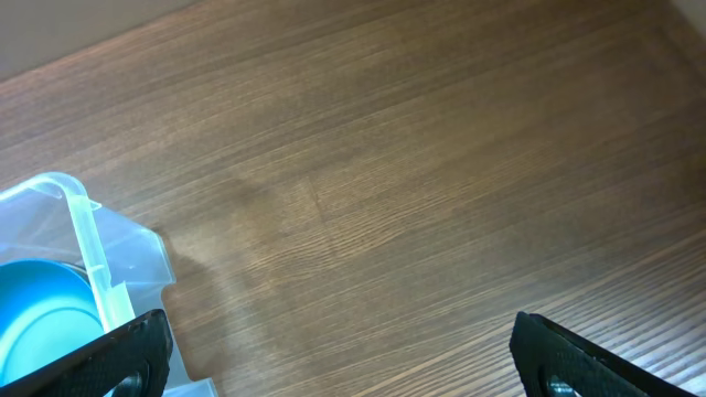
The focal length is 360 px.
**Question:** How far is it, along the gripper's heading, from the fingertips to the container @ (x=60, y=229)? I need it in cm.
**Answer:** ~19.9 cm

**Question:** Is the blue bowl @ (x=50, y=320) leftward or rightward of the gripper?
**Answer:** left

**Question:** Depth to the blue bowl, please. I need it in cm.
**Answer:** ~33.8 cm

**Question:** To center the gripper on the container @ (x=60, y=229), go left or right?
**Answer:** left

